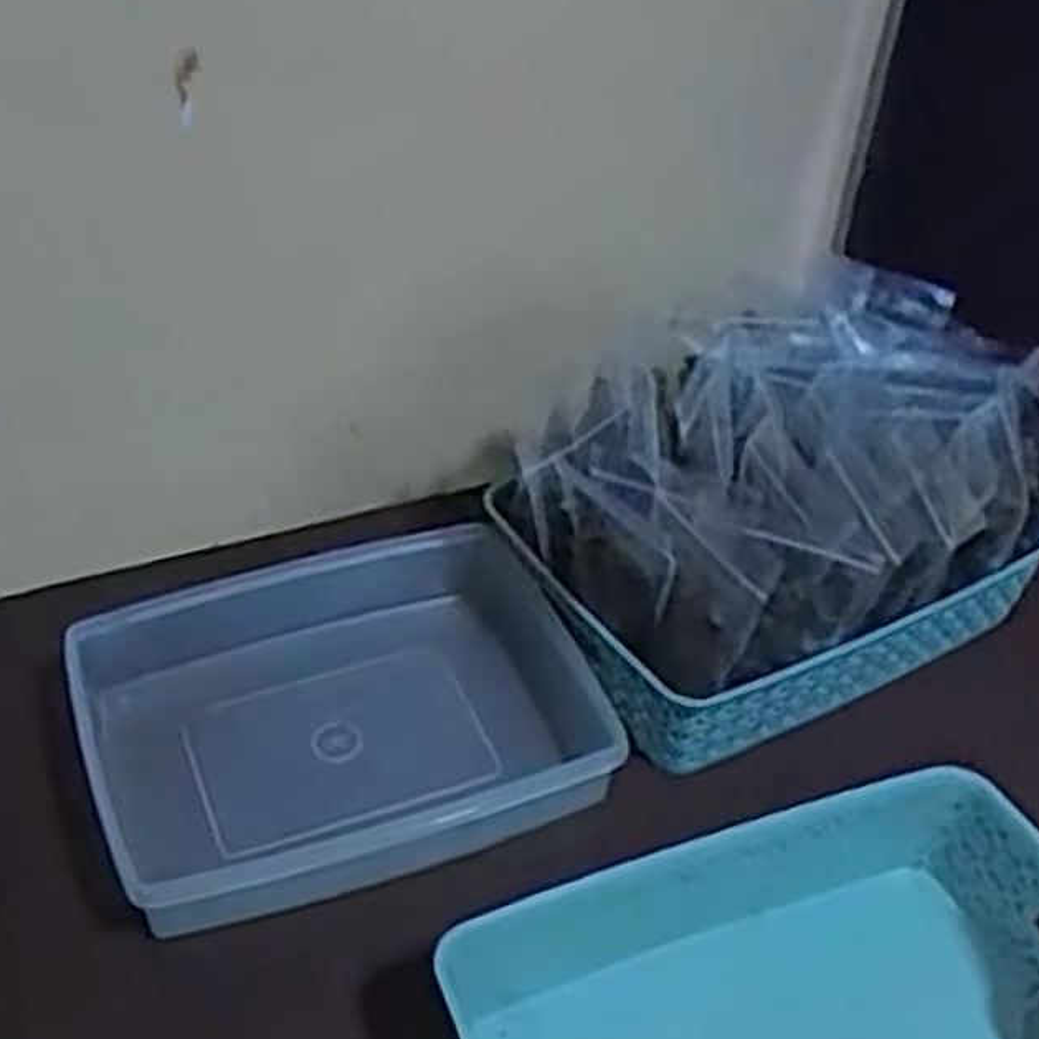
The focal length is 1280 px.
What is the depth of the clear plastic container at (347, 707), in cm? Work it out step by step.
Endpoints: (90, 796), (583, 656)
Real size ≈ 31.5 cm
Size in pixels = √((583 - 90)² + (796 - 656)²) = 512 px
Depth = focal length × real size / size in pixels = 1280 × 31.5 / 512 = 78.8 cm
